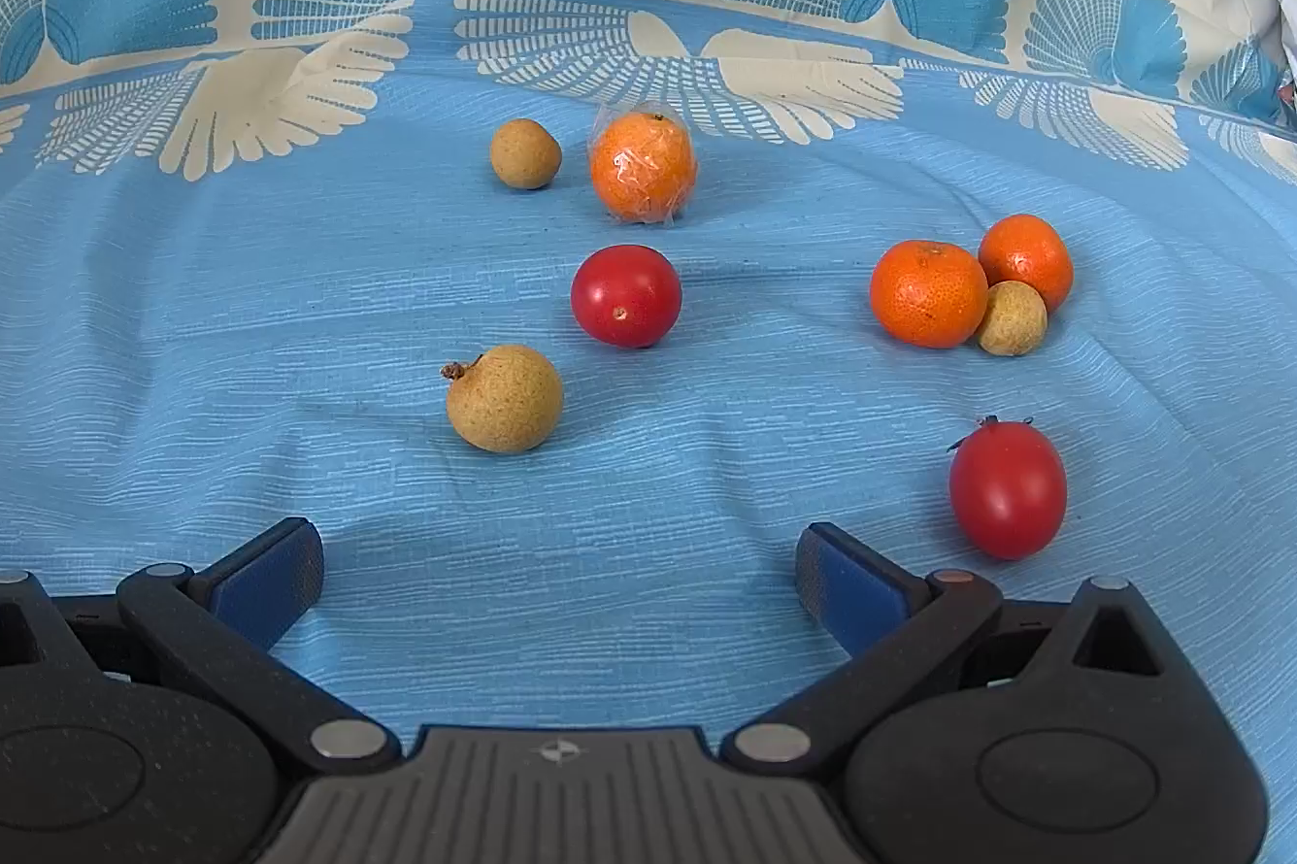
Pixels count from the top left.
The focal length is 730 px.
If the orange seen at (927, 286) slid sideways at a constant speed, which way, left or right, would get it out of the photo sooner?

Right.

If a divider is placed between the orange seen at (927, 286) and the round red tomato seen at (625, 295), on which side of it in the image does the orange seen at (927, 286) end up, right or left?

Right.

